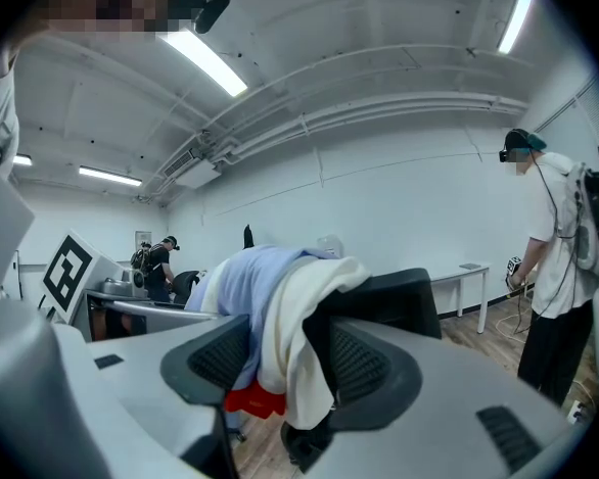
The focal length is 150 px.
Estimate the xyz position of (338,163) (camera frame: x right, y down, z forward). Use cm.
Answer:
(53.9, -102.1, 193.4)

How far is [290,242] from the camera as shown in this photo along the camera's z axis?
2.135 metres

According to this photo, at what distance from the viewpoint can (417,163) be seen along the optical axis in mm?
1591

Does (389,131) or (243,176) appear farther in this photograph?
(243,176)

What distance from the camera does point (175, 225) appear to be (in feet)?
10.405

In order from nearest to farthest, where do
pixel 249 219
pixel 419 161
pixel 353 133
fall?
pixel 419 161 → pixel 353 133 → pixel 249 219

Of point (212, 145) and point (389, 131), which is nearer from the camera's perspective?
point (389, 131)

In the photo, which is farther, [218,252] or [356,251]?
[218,252]

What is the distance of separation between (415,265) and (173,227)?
16.022ft

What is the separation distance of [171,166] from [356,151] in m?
2.892

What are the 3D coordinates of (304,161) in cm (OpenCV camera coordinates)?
(7.3, -113.1, 209.8)

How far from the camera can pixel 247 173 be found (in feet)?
7.968

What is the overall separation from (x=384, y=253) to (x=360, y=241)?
0.333 metres

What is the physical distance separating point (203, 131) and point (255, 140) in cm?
64.9

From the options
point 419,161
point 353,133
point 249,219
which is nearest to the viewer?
point 419,161

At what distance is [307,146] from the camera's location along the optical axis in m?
2.086

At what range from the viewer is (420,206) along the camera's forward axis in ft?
5.216

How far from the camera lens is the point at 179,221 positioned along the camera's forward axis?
3107 millimetres

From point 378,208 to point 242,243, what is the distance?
2050 millimetres

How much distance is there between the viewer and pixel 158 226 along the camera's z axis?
3123mm

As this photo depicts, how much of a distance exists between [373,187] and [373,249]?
77.8 centimetres

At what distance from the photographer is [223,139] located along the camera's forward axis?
6.302ft

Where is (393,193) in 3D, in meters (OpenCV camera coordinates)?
(1.156, -0.561, 1.707)
